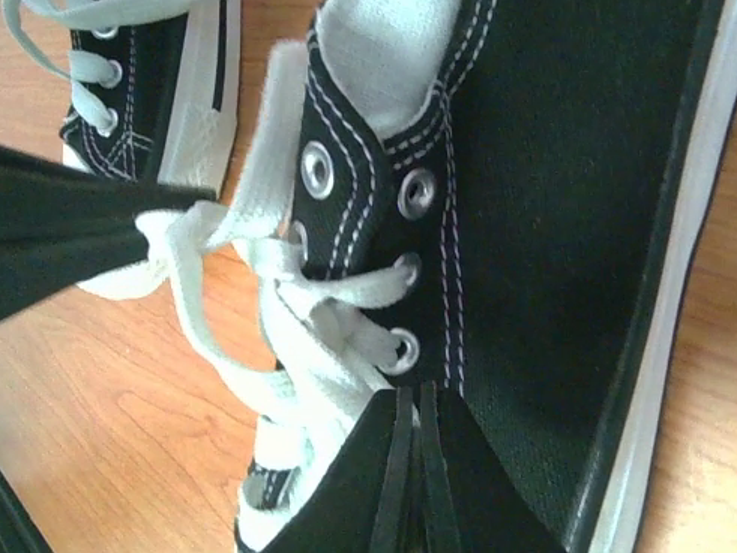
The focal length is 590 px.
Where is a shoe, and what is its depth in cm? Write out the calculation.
Position in the image: (473, 196)
Edges: (255, 138), (692, 252)
Span in the image = √((692 - 255)² + (252 - 138)²) = 452 px
True span ≈ 8.2 cm
Distance = focal length · true span / span in the image = 590 · 8.2 / 452 = 10.7 cm
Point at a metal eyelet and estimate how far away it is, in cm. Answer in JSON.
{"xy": [315, 161], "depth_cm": 10.3}
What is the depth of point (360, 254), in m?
0.102
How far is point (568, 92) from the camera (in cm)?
10.1
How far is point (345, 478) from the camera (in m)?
0.063
